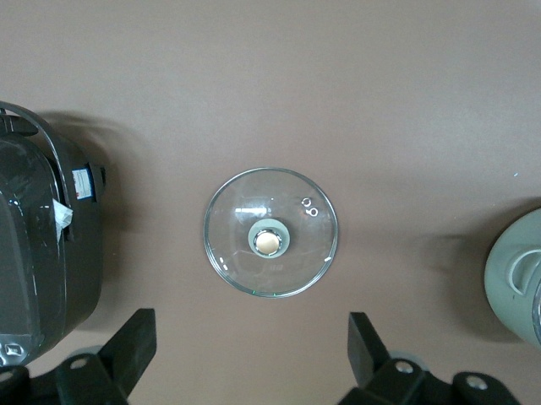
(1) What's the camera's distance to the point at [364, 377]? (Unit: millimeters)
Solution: 125
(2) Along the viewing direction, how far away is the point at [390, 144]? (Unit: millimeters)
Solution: 552
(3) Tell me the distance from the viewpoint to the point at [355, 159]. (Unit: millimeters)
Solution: 559
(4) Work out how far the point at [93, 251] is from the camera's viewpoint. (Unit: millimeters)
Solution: 533
